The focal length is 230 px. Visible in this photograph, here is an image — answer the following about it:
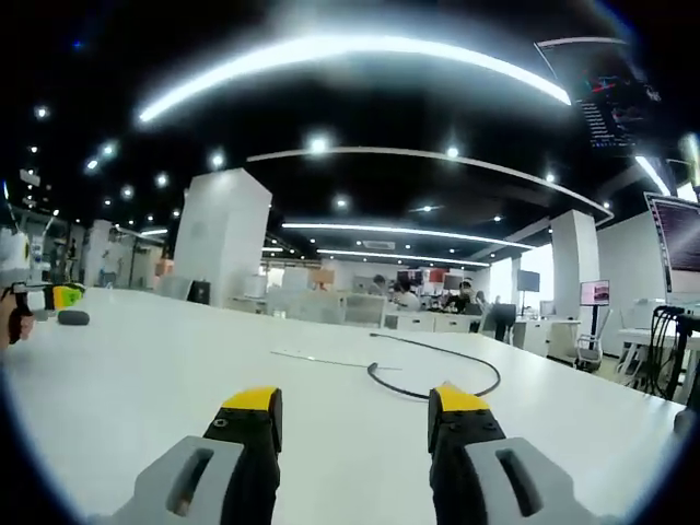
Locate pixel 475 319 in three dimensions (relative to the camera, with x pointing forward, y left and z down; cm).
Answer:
(228.3, -134.4, 45.8)

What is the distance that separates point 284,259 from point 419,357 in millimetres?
5237

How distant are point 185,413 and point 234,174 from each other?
10.843 ft

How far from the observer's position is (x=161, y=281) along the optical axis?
1403 mm

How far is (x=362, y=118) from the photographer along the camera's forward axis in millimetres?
2238

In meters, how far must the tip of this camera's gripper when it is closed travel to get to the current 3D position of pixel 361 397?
0.222

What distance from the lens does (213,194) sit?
8.809 ft

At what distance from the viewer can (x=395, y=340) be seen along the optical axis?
2.569 ft

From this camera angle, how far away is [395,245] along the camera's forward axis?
5.254 metres

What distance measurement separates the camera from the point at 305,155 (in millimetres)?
3093

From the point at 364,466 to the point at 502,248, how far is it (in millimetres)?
6366

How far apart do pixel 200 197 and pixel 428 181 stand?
11.583ft

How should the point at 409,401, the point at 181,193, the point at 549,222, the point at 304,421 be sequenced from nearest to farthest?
1. the point at 304,421
2. the point at 409,401
3. the point at 549,222
4. the point at 181,193

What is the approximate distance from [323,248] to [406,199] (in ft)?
7.201

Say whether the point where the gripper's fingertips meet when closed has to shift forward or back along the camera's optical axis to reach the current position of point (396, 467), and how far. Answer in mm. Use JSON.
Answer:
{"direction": "forward", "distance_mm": 28}

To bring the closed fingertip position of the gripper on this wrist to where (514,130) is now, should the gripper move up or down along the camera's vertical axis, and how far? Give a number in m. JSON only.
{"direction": "up", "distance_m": 1.767}

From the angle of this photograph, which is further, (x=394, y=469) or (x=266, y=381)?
(x=266, y=381)

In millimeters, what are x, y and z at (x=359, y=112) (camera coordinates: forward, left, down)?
(2137, -69, -1882)

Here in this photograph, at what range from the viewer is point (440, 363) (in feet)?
1.656

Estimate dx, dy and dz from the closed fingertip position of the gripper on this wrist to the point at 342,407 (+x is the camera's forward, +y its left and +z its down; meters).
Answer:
(0.149, 0.025, 0.118)

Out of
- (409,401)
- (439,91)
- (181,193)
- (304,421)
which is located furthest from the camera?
(181,193)

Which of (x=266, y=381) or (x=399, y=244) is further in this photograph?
(x=399, y=244)

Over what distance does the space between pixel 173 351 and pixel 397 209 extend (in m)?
4.787

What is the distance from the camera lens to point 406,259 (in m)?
5.421

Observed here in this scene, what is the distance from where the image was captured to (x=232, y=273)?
9.260ft

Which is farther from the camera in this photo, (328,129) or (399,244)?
(399,244)

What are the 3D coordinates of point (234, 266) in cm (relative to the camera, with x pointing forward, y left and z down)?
(286.5, 160.8, -16.3)
